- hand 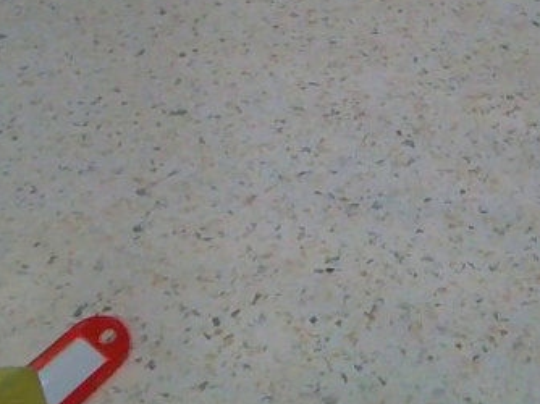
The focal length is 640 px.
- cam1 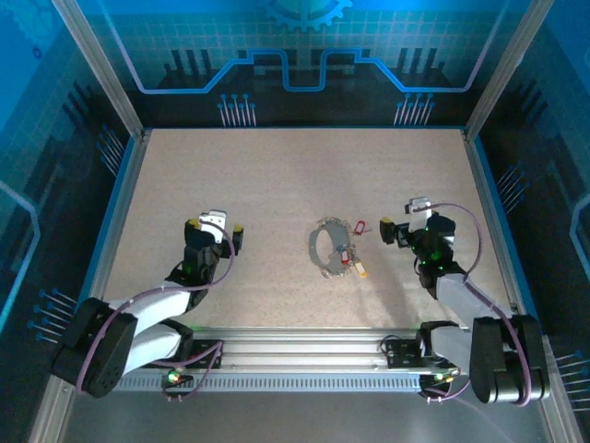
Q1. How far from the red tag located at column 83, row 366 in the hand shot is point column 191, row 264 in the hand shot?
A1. roughly 4.8 centimetres

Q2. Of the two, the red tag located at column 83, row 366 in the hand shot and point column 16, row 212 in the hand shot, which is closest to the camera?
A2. the red tag located at column 83, row 366 in the hand shot

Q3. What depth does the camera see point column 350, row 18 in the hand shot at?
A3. roughly 31.4 centimetres

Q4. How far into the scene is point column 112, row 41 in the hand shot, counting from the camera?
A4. roughly 31.6 centimetres

